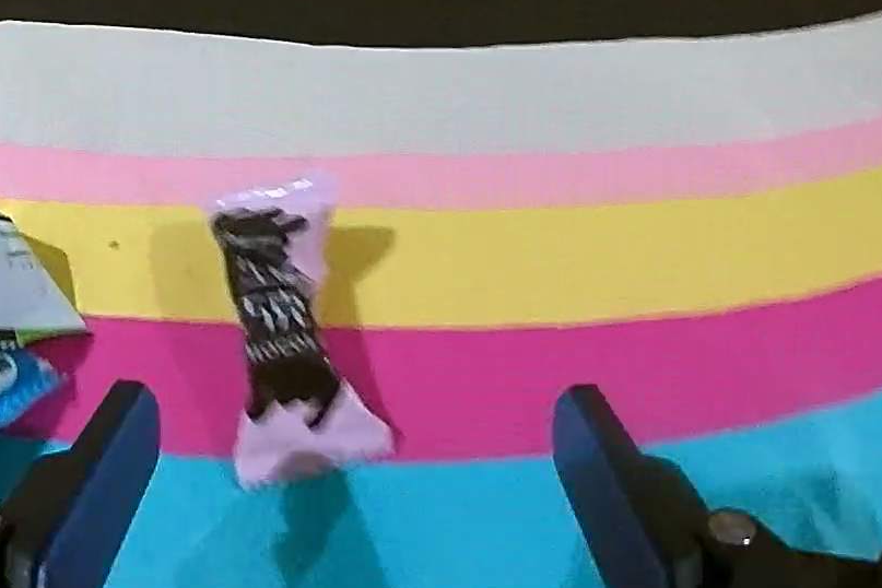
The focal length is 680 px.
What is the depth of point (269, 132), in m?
0.240
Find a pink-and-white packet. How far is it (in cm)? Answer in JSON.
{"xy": [302, 425], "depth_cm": 15.9}
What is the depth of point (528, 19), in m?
0.279
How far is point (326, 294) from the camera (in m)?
0.199
